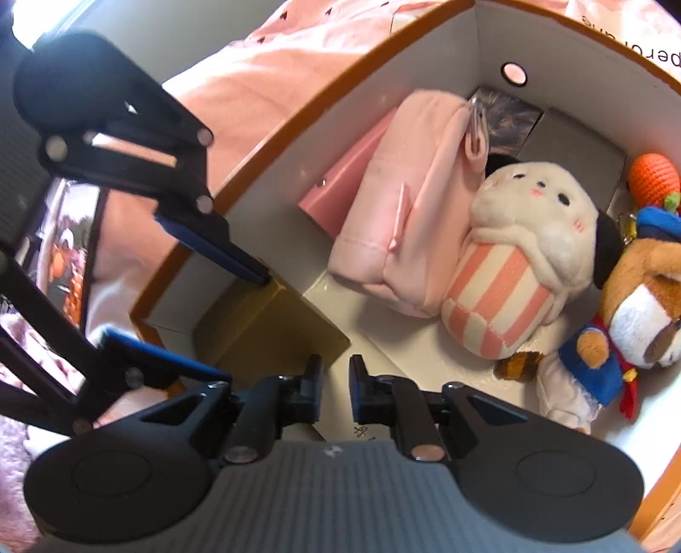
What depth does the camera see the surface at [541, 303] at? It's roughly 125 millimeters from the lens.
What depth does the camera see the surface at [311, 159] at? It's roughly 154 millimeters from the lens.
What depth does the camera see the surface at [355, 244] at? It's roughly 131 millimeters from the lens.
